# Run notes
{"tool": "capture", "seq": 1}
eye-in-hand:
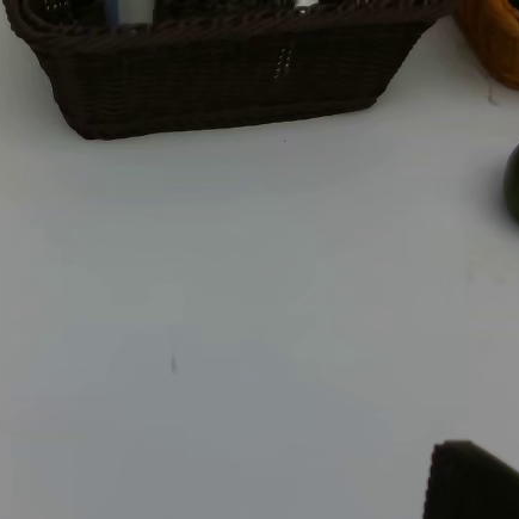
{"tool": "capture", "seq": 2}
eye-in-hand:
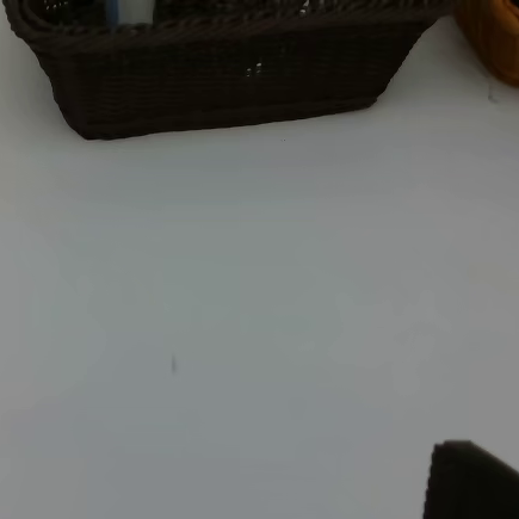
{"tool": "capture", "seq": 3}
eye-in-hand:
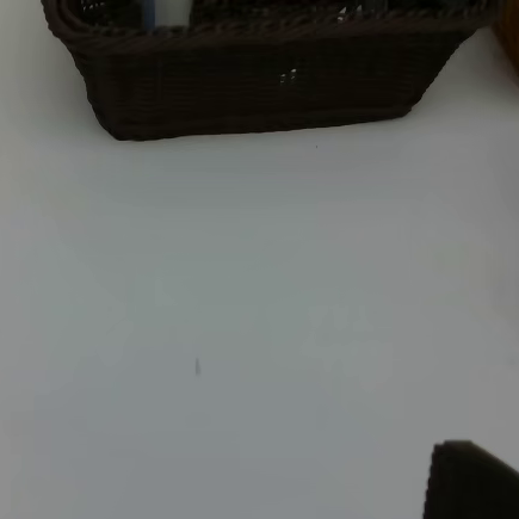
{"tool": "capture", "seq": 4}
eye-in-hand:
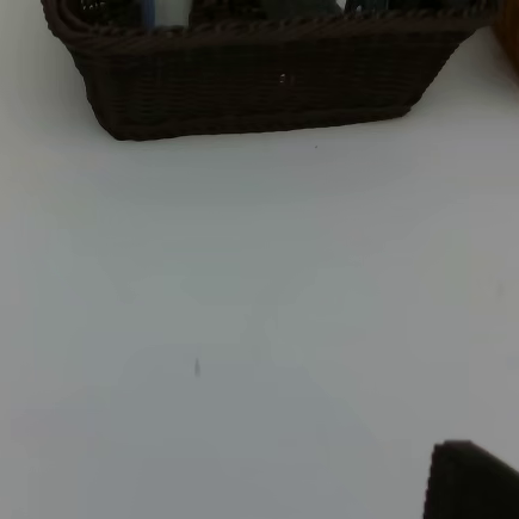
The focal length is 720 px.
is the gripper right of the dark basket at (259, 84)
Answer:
no
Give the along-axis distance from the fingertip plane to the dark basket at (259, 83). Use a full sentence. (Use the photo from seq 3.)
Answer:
The remaining forward travel before the fingers are even with the dark basket at (259, 83) is 0.409 m.
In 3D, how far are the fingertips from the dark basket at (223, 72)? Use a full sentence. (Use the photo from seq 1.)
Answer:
The straight-line distance between the gripper tips and the dark basket at (223, 72) is 0.408 m.
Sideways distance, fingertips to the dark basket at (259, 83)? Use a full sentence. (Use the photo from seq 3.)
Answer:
Lining my fingers up with the dark basket at (259, 83) takes a sideways move of 0.060 m to the right.
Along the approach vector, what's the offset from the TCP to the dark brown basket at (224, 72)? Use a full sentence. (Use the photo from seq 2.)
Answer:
For the fingertips to be even with the dark brown basket at (224, 72), the arm must advance 0.406 m.
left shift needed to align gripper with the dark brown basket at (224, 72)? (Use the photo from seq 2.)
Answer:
no
